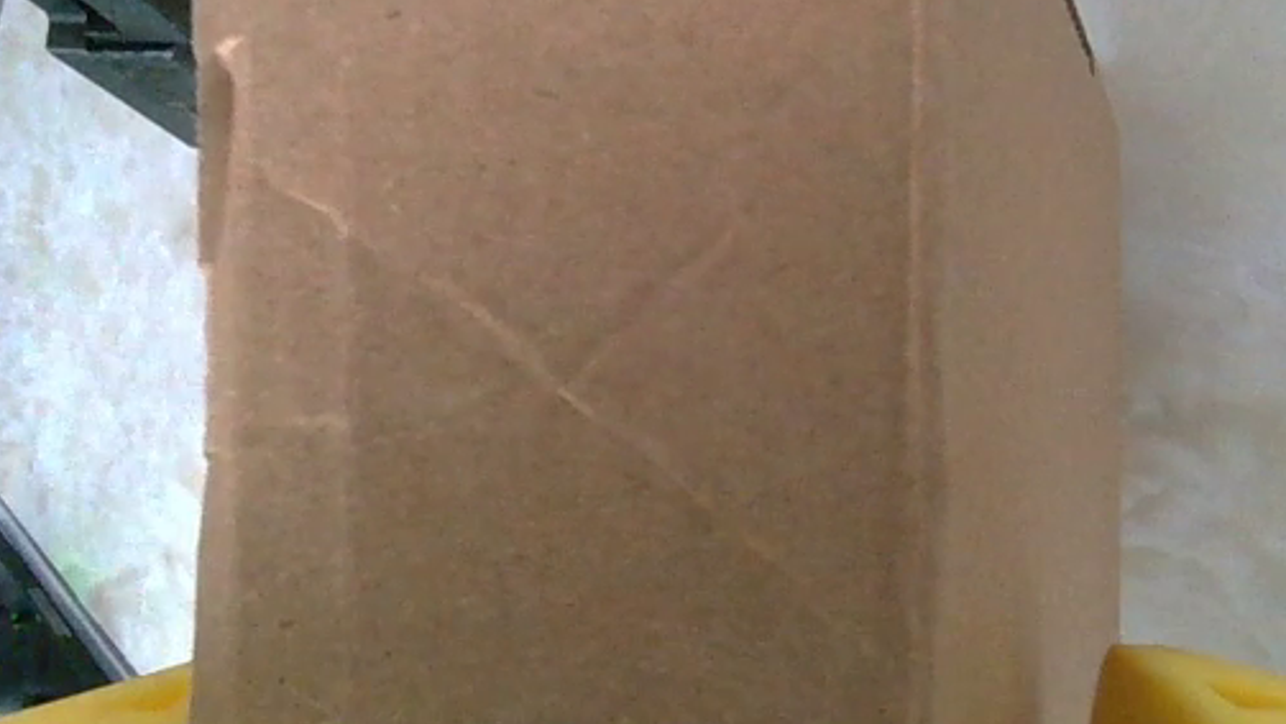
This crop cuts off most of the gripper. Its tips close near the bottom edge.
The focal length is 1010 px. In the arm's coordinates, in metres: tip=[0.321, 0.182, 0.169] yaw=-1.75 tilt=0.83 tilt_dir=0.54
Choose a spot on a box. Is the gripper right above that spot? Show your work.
Box: pixel (660, 564)
Going straight down, the gripper lands at: (705, 698)
Gap right in the image ≈ 0.017 m, ignoring height (the point only appears left of the landing spot because of the viewpoint)
Gap up in the image ≈ 0.016 m
Image right, in the arm's axes = (cos(yaw), sin(yaw)) = (cos(-1.75), sin(-1.75)) = (-0.178, -0.984)
Image up, in the arm's axes = (-sin(yaw), cos(yaw)) = (0.984, -0.178)
Move = gap right * image right + gap up * image up = 0.017 * (-0.178, -0.984) + 0.016 * (0.984, -0.178) = (0.013, -0.020) m
New position = tip + move = (0.321, 0.182) + (0.013, -0.020) = (0.334, 0.162) m
Distance to move = sqrt(0.013^2 + (-0.020)^2) = 0.024 m
Lined up (within 0.02 m)? 0.024 >= 0.02, so no
